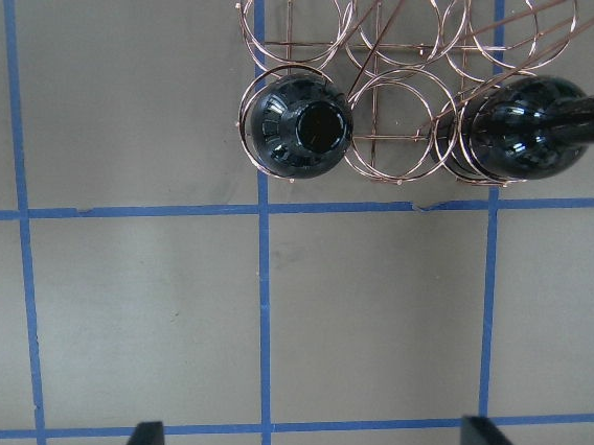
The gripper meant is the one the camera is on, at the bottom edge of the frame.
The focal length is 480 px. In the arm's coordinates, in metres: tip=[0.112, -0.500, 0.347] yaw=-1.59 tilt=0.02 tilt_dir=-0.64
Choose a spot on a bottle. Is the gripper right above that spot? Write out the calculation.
Bottle: pixel (299, 115)
Going straight down, the gripper lands at: (282, 280)
Error right in the image ≈ 0.003 m
Error up in the image ≈ 0.119 m
Image right, in the arm's axes = (cos(yaw), sin(yaw)) = (cos(-1.59), sin(-1.59)) = (-0.019, -1.000)
Image up, in the arm's axes = (-sin(yaw), cos(yaw)) = (1.000, -0.019)
Move = error right * image right + error up * image up = 0.003 * (-0.019, -1.000) + 0.119 * (1.000, -0.019) = (0.119, -0.005) m
Target = tip + move = (0.112, -0.500) + (0.119, -0.005) = (0.231, -0.505) m
Distance to move = sqrt(0.119^2 + (-0.005)^2) = 0.119 m
Lined up (within 0.02 m)? 0.119 >= 0.02, so no
